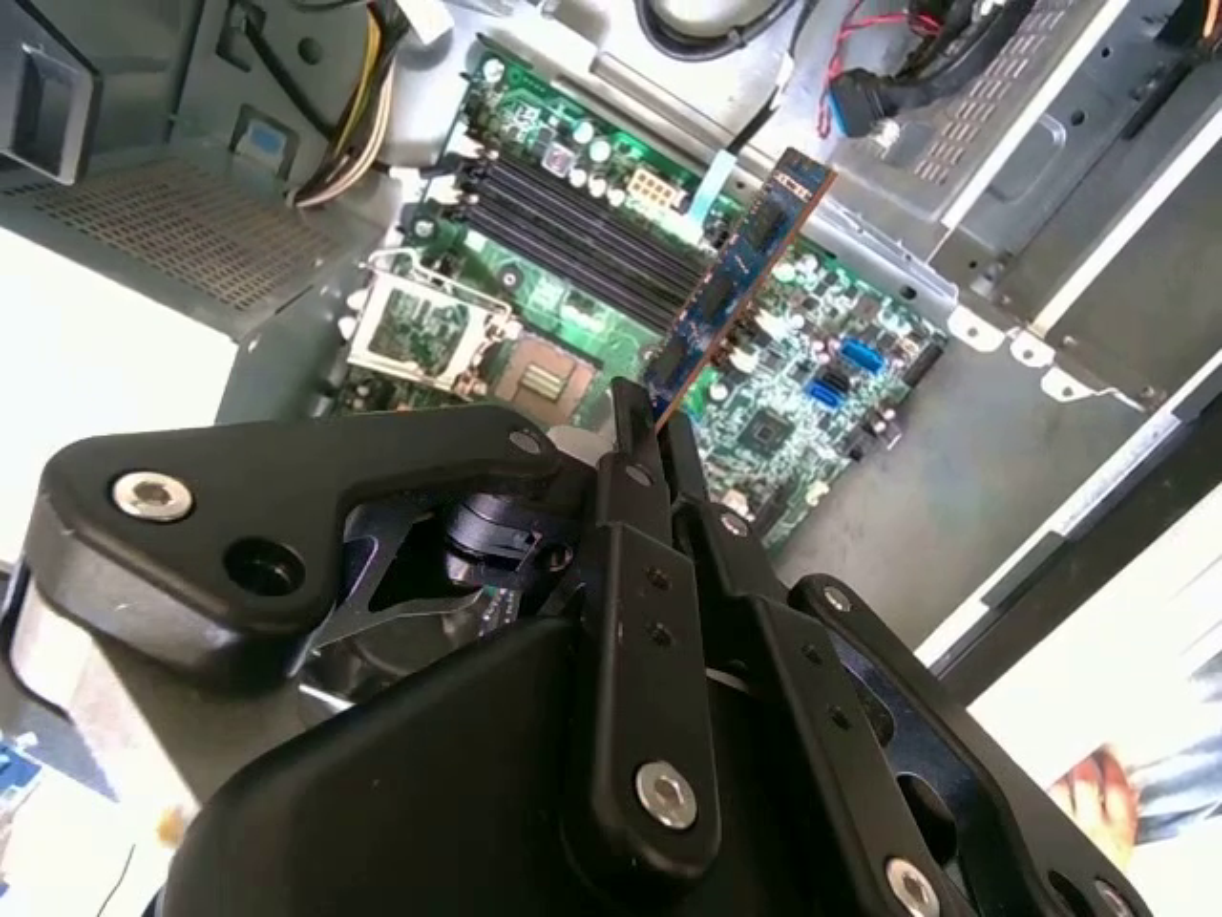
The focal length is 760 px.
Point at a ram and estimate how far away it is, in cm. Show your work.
Position in the image: (736, 287)
Edge pixels: (652, 392), (811, 162)
Size in pixels = √((811 - 652)² + (392 - 162)²) = 280 px
Real size ≈ 5.7 cm
Distance from the camera = focal length × real size / size in pixels = 760 × 5.7 / 280 = 15.5 cm
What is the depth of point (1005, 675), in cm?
24.7
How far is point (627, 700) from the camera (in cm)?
7.1
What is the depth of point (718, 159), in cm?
30.8
